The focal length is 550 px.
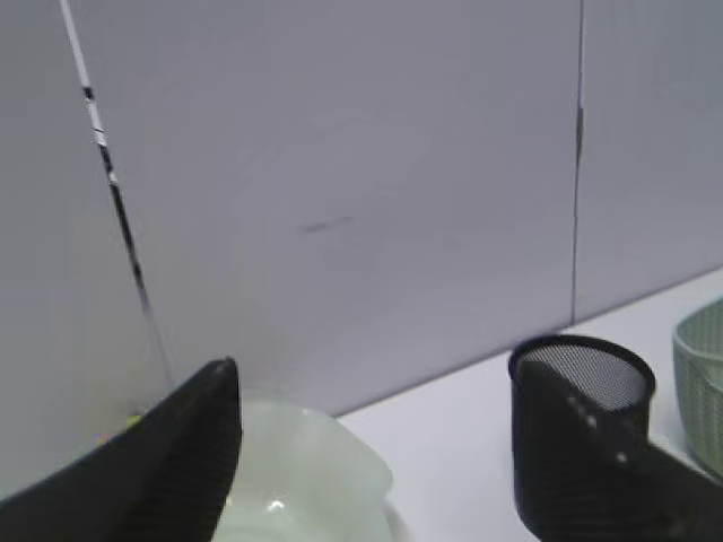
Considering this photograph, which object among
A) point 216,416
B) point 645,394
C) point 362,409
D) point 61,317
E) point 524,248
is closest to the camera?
point 216,416

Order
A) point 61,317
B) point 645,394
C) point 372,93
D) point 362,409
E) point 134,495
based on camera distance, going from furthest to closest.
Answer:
1. point 362,409
2. point 372,93
3. point 61,317
4. point 645,394
5. point 134,495

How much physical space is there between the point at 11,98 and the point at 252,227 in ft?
0.518

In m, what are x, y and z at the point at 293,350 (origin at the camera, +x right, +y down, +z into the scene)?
(-0.054, 0.080, 0.439)

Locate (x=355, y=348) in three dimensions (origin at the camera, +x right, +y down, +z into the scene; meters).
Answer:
(-0.005, 0.083, 0.467)

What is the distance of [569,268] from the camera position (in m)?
0.553

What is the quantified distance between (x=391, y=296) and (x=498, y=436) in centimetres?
13.7

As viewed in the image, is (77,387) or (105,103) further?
(77,387)

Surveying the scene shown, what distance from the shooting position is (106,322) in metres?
0.366

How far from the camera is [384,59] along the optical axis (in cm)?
40.1

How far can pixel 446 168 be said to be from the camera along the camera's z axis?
453 mm

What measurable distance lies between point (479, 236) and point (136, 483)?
44.2cm

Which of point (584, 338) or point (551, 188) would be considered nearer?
point (584, 338)

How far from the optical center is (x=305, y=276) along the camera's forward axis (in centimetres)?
42.5

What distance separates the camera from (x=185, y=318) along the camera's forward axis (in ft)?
1.280

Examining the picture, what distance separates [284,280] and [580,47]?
0.317 metres

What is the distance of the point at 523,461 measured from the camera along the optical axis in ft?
0.364

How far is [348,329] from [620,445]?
0.379 metres

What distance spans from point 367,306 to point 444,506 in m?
0.161

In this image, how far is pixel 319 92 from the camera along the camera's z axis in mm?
386

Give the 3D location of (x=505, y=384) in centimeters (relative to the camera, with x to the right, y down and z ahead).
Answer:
(12.4, 11.6, 48.0)

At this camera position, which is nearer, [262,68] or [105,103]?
[105,103]

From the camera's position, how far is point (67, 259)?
344 millimetres
